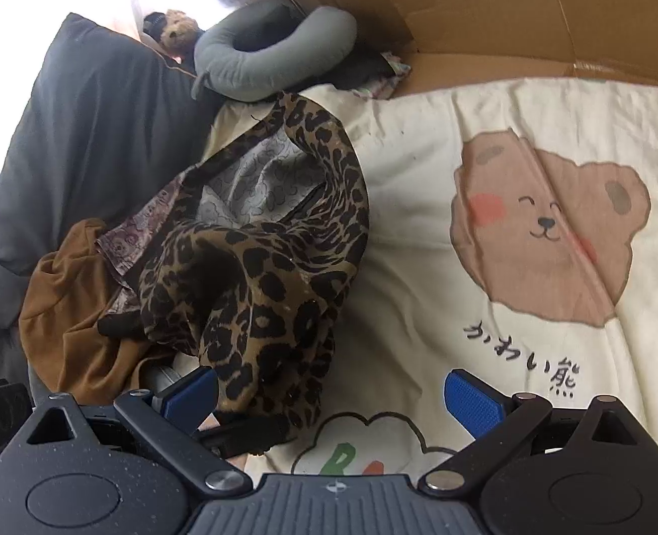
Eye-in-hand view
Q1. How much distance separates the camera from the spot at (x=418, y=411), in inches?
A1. Estimated at 10.1 inches.

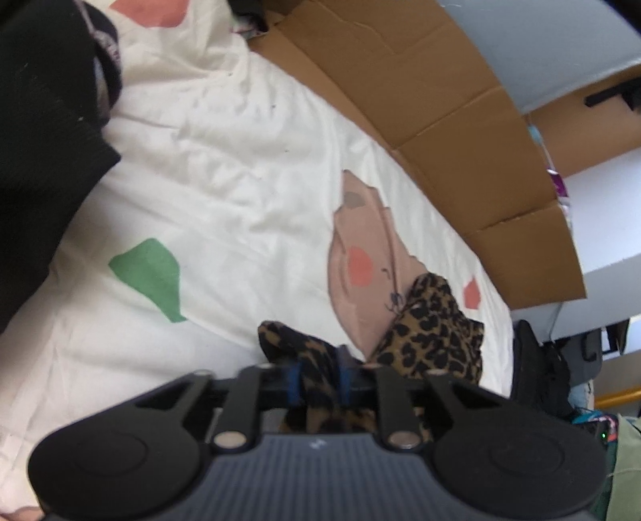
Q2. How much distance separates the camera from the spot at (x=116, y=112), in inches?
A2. Estimated at 5.2 inches.

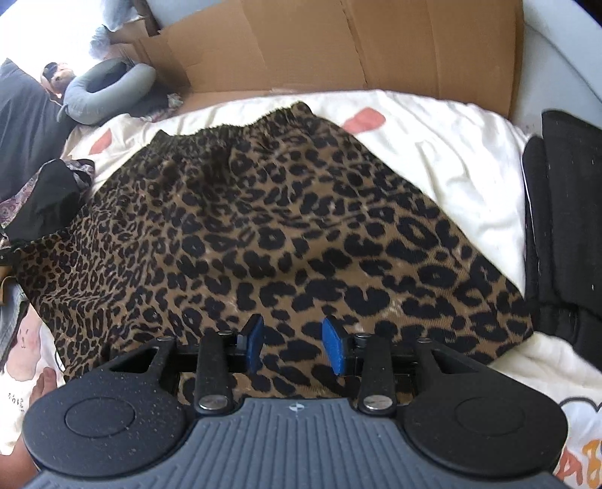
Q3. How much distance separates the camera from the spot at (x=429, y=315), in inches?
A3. Estimated at 6.8 inches.

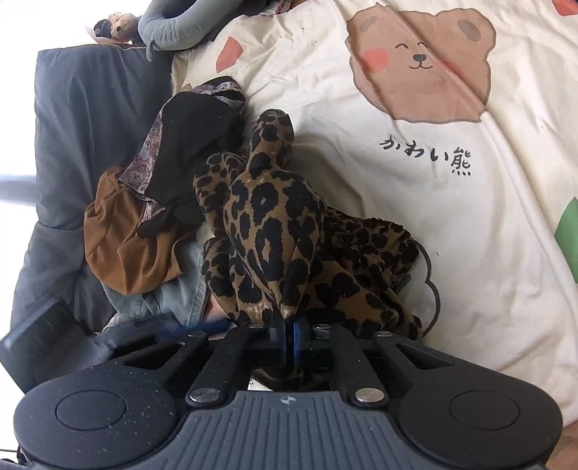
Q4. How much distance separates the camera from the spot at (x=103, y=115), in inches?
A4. Estimated at 18.5 inches.

